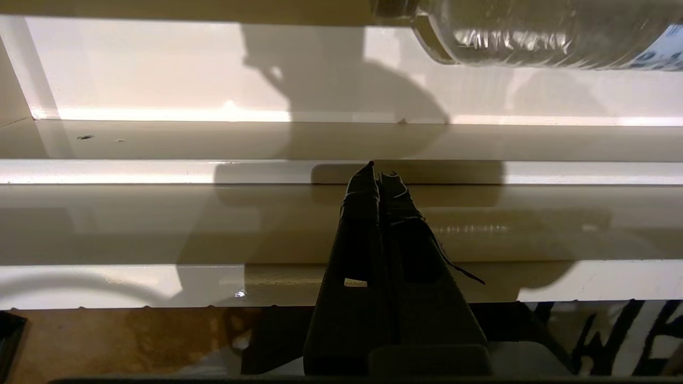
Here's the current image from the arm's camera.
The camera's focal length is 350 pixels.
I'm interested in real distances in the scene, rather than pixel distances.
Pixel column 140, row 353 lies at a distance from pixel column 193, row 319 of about 15.1 cm.
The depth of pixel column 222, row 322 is 67.0 cm.
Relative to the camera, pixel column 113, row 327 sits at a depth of 66.0 cm.
